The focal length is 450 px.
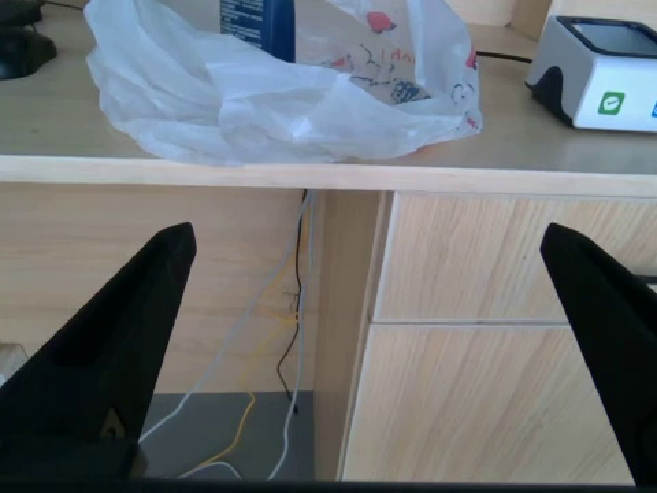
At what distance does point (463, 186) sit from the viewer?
0.294 m

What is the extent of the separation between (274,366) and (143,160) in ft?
2.907

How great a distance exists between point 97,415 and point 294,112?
16.7 cm

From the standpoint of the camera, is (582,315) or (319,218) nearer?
(582,315)

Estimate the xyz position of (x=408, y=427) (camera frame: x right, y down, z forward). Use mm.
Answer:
(84, 198, 476)

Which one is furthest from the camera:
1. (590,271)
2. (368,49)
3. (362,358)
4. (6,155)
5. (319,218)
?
(319,218)

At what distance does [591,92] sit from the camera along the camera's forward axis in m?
0.348

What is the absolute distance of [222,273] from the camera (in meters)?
0.921

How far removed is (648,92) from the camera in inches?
13.84

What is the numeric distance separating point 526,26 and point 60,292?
3.245 feet

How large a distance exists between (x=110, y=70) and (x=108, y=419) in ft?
0.995

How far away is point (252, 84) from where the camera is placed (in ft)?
0.683

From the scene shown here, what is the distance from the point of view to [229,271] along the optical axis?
91.9cm

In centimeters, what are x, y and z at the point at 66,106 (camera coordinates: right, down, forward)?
(-20.5, -10.9, 34.5)

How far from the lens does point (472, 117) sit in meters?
0.330

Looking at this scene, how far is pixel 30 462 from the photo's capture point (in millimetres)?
60

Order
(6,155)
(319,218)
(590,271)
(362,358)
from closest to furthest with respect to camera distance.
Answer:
(590,271) < (6,155) < (362,358) < (319,218)

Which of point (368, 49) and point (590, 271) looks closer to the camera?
point (590, 271)

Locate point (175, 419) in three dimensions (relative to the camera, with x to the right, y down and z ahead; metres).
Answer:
(-0.381, 0.428, 1.078)

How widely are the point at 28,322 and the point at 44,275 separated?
0.527ft

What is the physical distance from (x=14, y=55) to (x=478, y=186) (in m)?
0.402

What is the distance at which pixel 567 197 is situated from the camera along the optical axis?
30.7 cm

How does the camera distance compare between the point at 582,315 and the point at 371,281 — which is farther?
the point at 371,281
